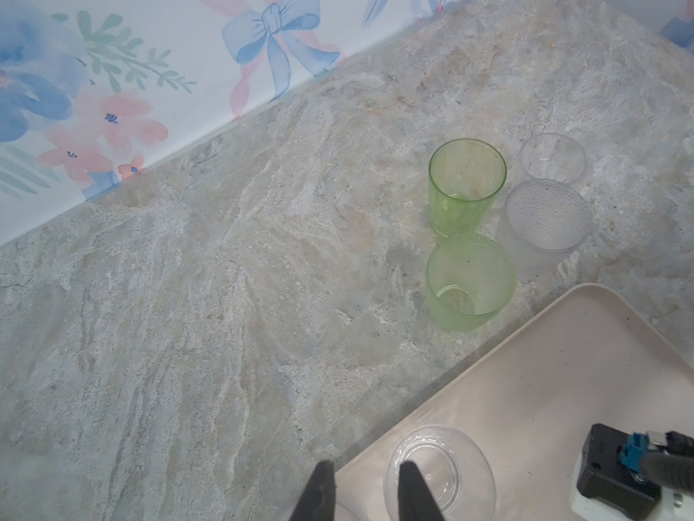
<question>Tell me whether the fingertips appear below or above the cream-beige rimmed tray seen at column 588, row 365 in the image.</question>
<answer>below</answer>
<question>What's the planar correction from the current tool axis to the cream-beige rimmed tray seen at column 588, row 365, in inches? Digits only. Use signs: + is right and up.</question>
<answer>8.4, -4.6</answer>
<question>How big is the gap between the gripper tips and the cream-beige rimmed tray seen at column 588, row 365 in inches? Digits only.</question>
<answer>12.1</answer>
